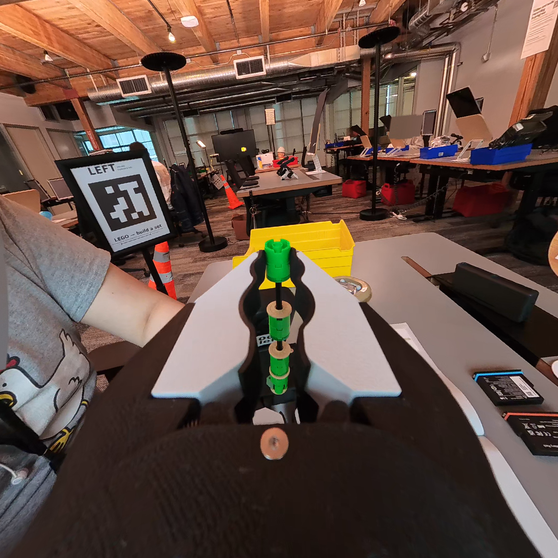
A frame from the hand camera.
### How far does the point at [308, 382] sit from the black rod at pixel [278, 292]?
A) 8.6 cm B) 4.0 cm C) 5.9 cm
A

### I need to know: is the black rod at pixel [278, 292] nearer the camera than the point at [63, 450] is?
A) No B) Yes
B

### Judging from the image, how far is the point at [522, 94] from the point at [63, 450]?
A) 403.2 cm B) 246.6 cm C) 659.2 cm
A

